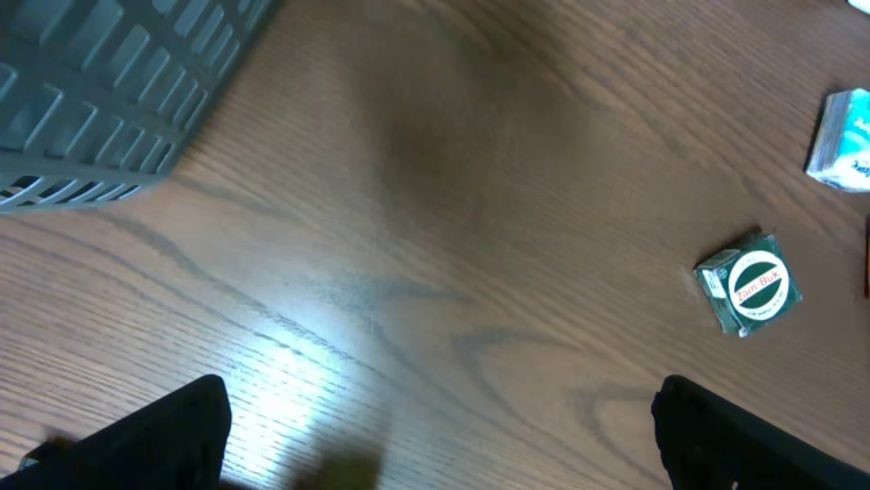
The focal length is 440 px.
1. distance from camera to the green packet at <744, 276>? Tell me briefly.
That's 13.8 inches.
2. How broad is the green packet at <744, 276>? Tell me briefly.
Roughly 2.6 inches.
